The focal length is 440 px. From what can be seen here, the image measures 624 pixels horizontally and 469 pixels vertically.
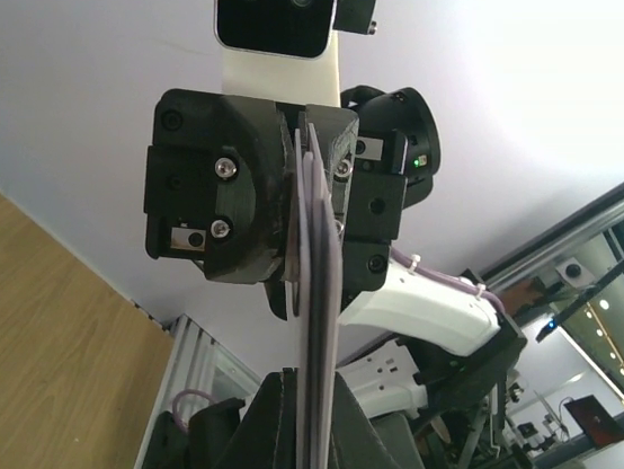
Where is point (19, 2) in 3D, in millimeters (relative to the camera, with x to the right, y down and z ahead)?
(-357, -283, 531)

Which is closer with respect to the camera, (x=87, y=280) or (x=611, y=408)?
(x=87, y=280)

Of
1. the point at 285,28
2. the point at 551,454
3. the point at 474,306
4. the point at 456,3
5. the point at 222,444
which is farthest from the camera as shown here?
the point at 551,454

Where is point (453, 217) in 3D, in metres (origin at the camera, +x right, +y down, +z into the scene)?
(0.230, -0.028, 0.724)

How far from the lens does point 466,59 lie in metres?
0.607

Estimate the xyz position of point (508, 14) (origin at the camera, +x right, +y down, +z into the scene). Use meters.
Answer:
(0.258, -0.289, 0.583)

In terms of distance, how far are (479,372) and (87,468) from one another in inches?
16.41

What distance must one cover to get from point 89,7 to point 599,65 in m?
0.688

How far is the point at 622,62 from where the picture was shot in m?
0.627

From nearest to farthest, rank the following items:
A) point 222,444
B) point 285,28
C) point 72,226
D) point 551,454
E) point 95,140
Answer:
point 285,28, point 222,444, point 95,140, point 72,226, point 551,454

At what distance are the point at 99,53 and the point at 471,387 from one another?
593 millimetres

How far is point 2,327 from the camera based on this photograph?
472mm

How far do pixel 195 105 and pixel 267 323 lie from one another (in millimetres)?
669

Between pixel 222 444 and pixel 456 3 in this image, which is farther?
pixel 456 3

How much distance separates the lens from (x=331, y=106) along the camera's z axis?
6.93 inches

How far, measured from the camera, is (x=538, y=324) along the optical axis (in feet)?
2.484

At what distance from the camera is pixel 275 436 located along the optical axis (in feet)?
0.214

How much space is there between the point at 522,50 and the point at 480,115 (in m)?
0.098

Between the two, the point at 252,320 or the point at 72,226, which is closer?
the point at 72,226

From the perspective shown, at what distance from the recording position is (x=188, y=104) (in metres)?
0.157

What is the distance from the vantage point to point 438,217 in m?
0.722

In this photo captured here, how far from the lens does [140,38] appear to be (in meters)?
0.561

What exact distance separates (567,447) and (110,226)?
12.158 ft
